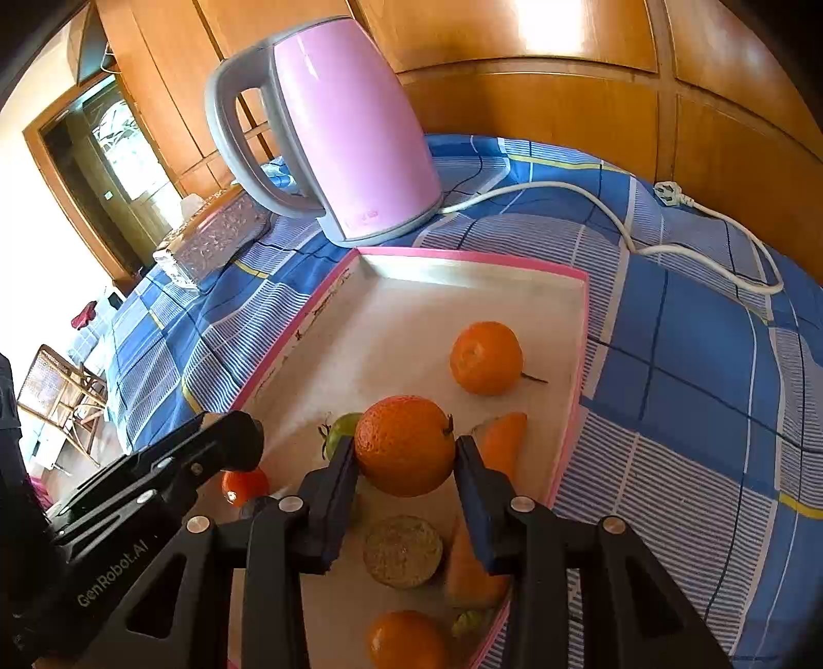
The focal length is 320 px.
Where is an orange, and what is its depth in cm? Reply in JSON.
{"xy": [404, 440], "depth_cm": 10.4}
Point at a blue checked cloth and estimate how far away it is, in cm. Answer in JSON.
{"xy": [673, 393], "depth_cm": 14.4}
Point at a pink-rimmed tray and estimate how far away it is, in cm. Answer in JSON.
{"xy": [375, 333], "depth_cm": 22.9}
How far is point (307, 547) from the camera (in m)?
0.064
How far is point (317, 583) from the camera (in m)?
0.132
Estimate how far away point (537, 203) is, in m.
0.269
